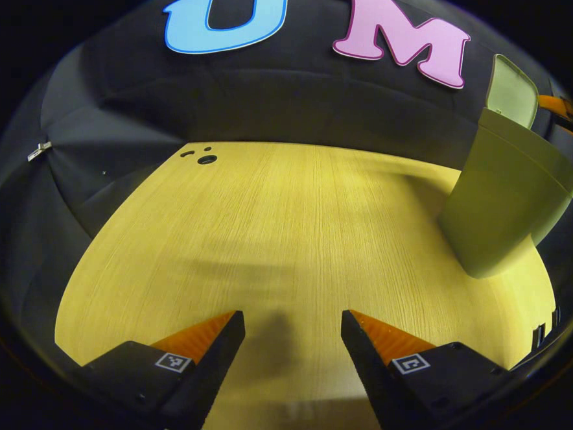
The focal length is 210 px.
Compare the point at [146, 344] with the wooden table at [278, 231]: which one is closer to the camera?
point at [146, 344]
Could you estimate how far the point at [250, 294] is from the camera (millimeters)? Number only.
237
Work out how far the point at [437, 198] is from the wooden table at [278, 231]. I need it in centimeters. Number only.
40.3
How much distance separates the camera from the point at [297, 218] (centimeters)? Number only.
34.9
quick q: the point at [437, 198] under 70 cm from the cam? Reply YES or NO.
YES
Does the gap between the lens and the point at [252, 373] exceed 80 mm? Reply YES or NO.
YES
